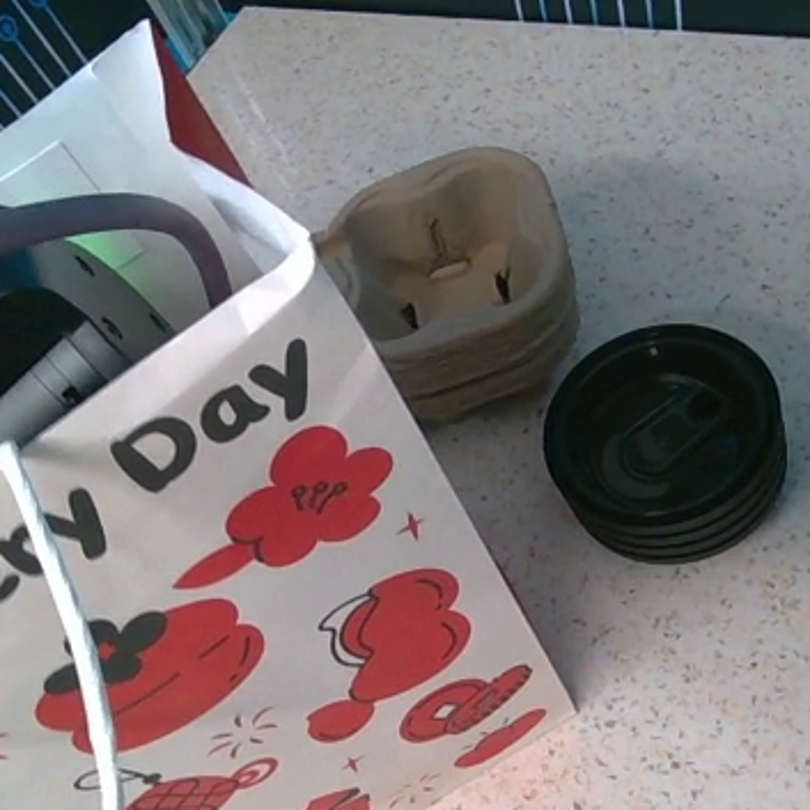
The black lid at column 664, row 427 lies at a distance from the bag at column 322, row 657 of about 19.8cm.
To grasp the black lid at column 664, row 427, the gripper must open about 8.7cm.
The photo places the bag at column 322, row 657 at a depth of 24.1cm.
